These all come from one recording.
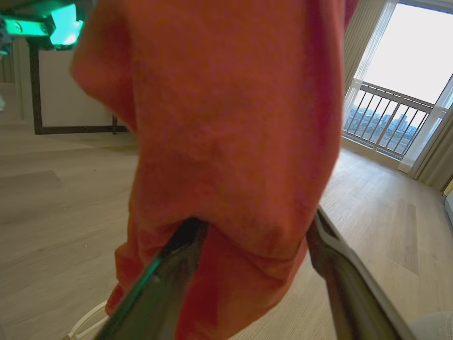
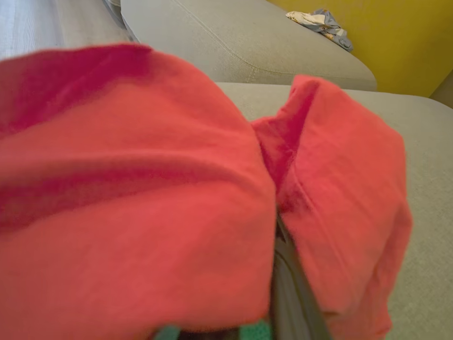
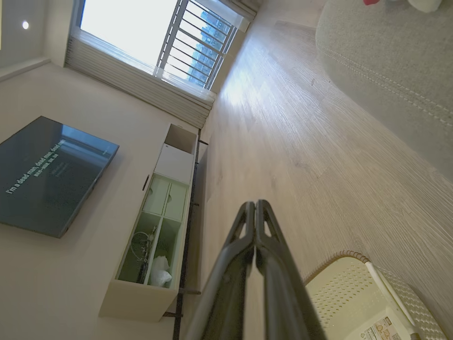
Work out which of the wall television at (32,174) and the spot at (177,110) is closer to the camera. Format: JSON {"estimate": "wall television at (32,174)"}
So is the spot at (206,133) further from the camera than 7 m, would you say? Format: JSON {"estimate": false}
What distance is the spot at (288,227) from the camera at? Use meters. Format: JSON {"estimate_m": 0.85}
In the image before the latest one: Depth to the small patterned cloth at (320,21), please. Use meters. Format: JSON {"estimate_m": 0.73}
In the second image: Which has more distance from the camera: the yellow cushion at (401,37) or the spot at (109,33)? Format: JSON {"estimate": "spot at (109,33)"}
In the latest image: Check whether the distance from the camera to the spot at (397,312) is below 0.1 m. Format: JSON {"estimate": false}
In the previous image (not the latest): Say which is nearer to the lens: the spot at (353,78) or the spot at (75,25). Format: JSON {"estimate": "spot at (353,78)"}
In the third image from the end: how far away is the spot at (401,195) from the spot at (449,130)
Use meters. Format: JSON {"estimate_m": 1.45}
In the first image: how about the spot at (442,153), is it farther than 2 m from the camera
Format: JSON {"estimate": true}
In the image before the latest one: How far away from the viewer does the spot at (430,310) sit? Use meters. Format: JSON {"estimate_m": 0.13}
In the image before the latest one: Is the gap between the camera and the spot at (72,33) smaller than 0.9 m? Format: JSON {"estimate": false}
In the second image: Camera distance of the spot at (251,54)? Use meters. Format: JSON {"estimate_m": 0.50}
